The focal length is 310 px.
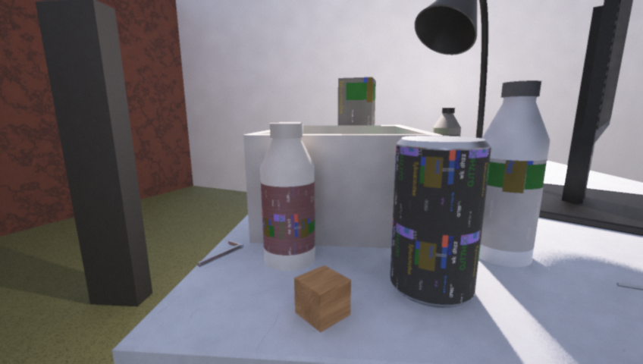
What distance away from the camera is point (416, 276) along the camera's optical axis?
0.23 metres

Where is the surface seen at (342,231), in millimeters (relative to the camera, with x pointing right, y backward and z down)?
(22, -333, 53)

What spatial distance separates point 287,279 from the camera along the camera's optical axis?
0.883ft

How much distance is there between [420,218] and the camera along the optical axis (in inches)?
8.56

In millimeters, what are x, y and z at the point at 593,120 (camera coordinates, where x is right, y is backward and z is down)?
(200, -227, -45)

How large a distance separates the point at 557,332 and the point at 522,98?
0.19 meters

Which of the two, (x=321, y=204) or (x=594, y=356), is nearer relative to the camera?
(x=594, y=356)

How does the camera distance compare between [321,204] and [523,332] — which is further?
[321,204]

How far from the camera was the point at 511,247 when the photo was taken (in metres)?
0.28

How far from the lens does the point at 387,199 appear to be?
320 mm

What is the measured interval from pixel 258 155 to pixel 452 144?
0.20 meters

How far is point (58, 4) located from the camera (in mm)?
1367

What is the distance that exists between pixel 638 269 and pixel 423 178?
0.25 metres

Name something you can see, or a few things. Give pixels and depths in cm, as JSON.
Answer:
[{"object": "can", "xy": [438, 218], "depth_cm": 21.1}, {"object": "bottle", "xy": [287, 199], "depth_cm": 27.0}, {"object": "cube", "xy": [322, 297], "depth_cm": 19.8}, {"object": "hex key", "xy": [222, 254], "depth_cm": 31.2}]

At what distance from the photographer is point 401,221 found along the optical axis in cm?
23.1

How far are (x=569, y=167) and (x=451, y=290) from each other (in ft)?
1.24

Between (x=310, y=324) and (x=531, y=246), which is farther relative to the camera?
(x=531, y=246)

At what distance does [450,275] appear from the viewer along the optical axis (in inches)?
8.61
